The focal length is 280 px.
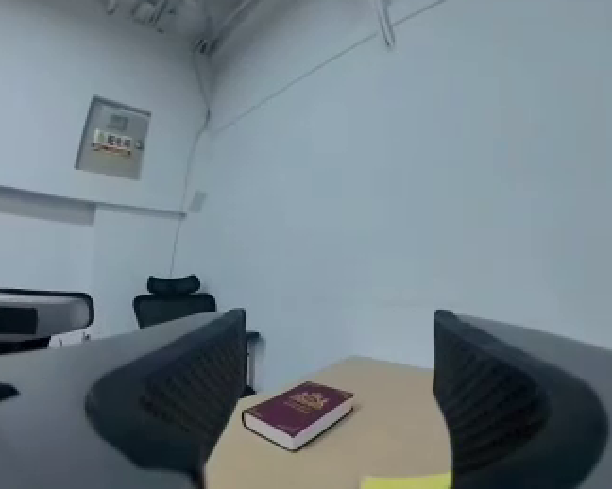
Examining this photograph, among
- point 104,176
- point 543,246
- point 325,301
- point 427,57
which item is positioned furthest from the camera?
point 104,176

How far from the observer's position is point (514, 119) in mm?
665

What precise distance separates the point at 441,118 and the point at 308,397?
3.063ft

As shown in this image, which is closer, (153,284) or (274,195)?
(274,195)

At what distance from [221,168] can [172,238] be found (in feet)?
2.130

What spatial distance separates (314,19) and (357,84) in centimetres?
64.4

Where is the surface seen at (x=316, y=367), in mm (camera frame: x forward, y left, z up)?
(1277, -39, -546)

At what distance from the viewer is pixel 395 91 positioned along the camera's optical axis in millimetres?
966

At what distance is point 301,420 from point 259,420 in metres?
0.088

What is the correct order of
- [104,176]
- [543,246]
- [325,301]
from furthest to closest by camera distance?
[104,176] > [325,301] > [543,246]

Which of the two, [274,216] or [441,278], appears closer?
[441,278]

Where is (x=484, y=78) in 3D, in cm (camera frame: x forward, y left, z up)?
(71.4, -58.5, 52.3)

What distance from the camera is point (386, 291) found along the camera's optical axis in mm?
1023

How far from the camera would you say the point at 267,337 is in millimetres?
1529

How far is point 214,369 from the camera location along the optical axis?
0.278 ft

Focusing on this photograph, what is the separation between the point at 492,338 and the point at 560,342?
0.75 inches

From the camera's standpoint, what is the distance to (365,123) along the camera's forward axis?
3.532ft

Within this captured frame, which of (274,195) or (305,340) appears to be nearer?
(305,340)

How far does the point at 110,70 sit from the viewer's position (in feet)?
5.473

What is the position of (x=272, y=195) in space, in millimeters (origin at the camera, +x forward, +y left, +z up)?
(1510, 179, 256)

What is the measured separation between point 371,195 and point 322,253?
1.128ft

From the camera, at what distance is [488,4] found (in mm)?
653

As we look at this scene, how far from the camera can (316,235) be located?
1.276 m
